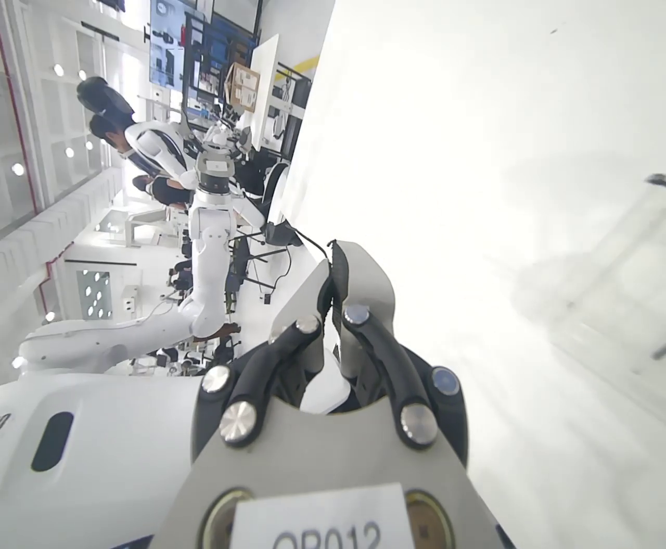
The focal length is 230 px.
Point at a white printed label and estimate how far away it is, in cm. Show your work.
Pixel: (355, 517)
Edges: (234, 516), (407, 516)
Apparent span = 407 - 234 = 173 px
True span: about 3.2 cm
Distance = focal length * true span / apparent span = 230 * 3.2 / 173 = 4.3 cm
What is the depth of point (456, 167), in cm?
25.8
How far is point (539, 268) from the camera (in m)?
0.188
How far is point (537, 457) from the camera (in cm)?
17.5
